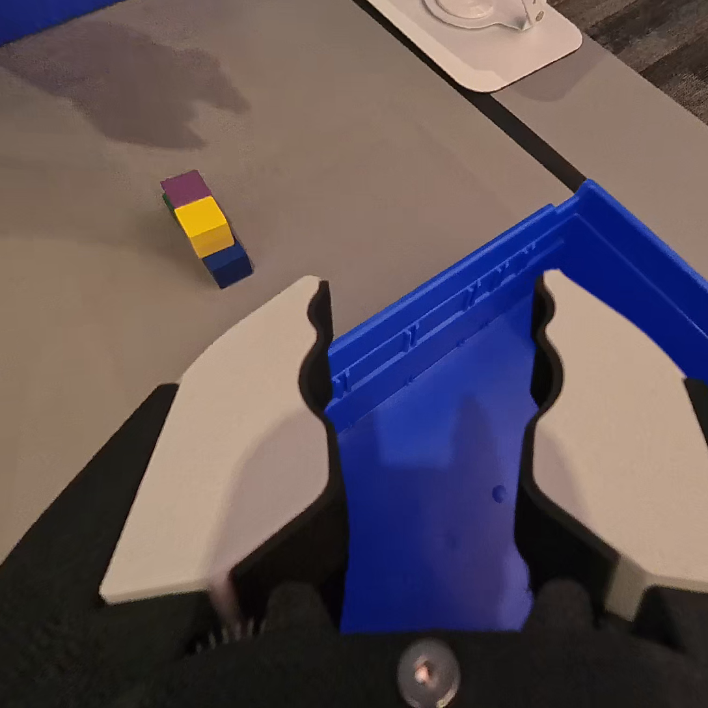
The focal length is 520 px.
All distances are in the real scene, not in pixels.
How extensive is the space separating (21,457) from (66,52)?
35.3cm

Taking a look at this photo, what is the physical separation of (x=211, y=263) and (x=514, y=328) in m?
0.21

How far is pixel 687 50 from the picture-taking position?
5.024 ft

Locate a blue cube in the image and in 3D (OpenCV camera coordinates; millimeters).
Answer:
[228, 264], at (-79, -63, 367)

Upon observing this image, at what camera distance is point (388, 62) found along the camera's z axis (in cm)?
47.7

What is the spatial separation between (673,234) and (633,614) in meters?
0.43

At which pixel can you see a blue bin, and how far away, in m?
(691, 325), 0.283 m

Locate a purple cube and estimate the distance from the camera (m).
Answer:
[183, 188], 0.361 m

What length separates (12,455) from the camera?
34.9 centimetres

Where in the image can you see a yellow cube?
(203, 223)

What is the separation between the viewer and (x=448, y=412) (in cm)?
34.6

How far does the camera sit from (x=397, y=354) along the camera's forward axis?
0.31 m

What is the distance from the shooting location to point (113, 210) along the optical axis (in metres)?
0.42

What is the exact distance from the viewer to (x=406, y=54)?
482mm

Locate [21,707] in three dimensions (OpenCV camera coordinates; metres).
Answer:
(-0.031, 0.034, 0.061)

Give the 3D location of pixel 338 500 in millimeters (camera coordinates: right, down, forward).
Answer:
(-1, 20, 77)

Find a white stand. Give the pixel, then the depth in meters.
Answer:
(461, 21), 0.489 meters

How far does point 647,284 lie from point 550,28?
359mm

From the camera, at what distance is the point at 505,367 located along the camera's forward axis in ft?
1.17
